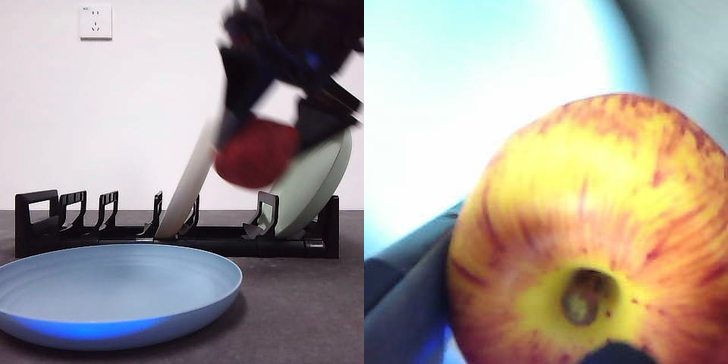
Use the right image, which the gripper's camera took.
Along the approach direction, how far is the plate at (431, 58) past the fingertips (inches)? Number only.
5.6

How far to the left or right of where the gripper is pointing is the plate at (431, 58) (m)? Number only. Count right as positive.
-0.092

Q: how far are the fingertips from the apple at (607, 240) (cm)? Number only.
4.5

